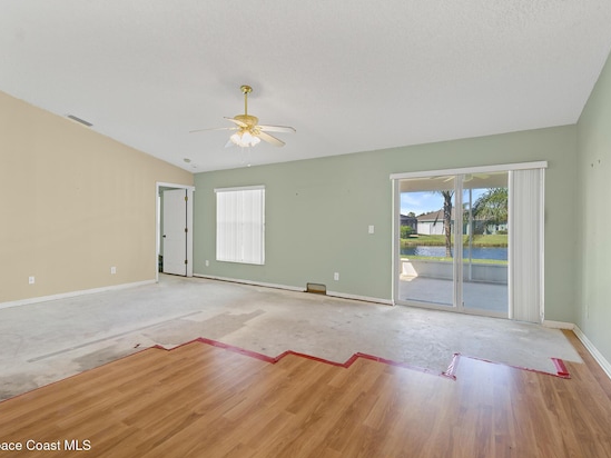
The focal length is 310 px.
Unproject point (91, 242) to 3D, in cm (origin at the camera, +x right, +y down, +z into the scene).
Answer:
(-385, 25, 540)

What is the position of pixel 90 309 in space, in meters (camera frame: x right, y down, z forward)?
(-3.13, 1.17, 4.37)

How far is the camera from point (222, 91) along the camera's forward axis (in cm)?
363

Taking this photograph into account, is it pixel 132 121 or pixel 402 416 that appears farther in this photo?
pixel 132 121

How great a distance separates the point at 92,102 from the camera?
14.1 feet

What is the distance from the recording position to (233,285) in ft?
20.8

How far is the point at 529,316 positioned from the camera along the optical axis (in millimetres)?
4079

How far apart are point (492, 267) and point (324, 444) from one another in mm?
3800

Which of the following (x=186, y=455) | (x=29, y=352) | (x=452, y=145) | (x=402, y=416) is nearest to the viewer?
(x=186, y=455)

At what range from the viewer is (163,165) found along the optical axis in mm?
6630

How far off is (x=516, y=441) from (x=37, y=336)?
4418 mm

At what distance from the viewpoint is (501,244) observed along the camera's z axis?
4.29 m

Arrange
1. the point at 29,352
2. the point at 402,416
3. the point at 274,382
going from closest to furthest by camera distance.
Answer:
1. the point at 402,416
2. the point at 274,382
3. the point at 29,352

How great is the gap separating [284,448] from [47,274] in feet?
16.9

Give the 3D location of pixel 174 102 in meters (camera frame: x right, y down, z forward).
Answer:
(-1.76, -1.69, 4.05)

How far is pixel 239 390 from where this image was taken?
2.26m

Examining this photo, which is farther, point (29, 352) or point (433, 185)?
point (433, 185)

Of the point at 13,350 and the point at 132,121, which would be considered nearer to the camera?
the point at 13,350

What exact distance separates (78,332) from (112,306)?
120cm

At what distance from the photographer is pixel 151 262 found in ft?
21.2

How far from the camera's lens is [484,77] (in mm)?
3051

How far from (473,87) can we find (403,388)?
298cm

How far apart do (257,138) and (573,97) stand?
3327 mm
